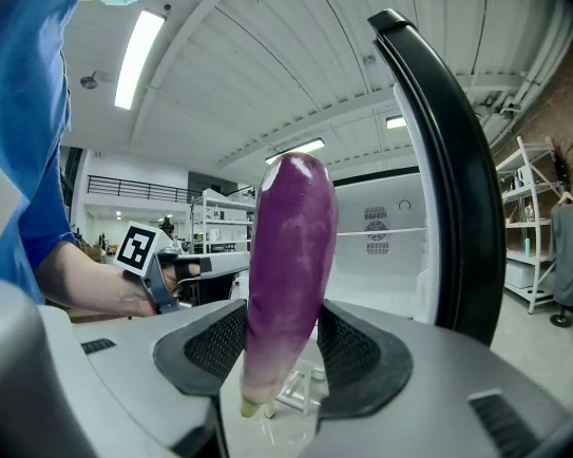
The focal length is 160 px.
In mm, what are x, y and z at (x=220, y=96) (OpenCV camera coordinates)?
(-881, -1772, 1652)

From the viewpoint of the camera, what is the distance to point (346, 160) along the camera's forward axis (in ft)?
12.461

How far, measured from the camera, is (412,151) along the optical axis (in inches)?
115.50

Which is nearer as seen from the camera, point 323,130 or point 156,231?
point 156,231

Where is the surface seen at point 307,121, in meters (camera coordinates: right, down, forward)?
(0.342, -1.677, 2.205)

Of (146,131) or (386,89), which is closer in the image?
(386,89)

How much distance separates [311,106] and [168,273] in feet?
8.671

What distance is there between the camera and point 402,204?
56.8cm

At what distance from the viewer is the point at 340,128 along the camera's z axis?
250.9 cm

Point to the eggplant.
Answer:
(290, 261)

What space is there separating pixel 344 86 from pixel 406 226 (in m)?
2.124

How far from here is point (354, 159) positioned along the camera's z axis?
3693 mm

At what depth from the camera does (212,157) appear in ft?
10.794

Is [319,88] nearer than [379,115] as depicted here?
Yes

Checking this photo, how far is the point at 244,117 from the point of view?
215.3 cm

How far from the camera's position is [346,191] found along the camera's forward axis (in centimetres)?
55.1

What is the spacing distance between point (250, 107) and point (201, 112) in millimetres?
764

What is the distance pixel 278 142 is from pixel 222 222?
1918 mm
